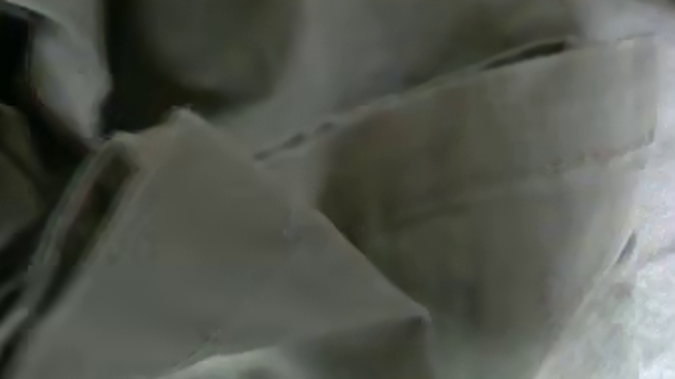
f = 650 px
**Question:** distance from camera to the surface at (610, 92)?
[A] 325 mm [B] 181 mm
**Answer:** B

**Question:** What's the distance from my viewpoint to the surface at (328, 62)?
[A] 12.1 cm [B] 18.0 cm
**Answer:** B

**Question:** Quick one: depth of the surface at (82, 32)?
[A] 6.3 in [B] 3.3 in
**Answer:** A

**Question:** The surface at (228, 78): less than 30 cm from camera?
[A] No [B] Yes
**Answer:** B

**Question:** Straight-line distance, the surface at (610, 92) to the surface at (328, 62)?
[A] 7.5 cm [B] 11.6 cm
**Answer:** A

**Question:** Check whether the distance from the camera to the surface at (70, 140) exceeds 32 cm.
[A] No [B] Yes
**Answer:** A

